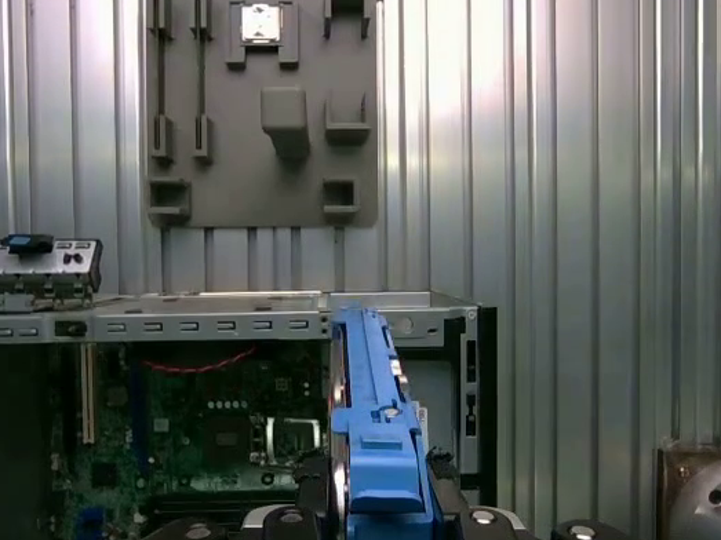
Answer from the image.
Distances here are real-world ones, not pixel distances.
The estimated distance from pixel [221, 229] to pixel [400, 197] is 17 cm.
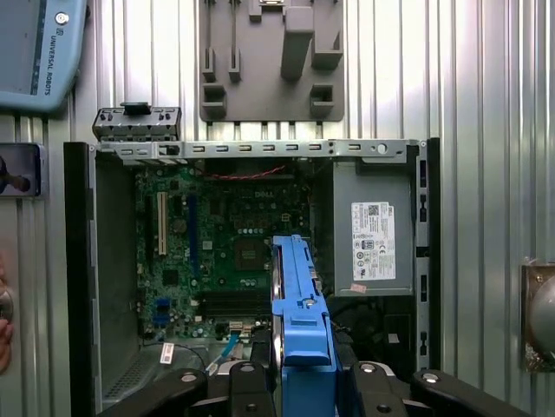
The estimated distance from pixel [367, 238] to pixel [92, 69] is 45 cm.
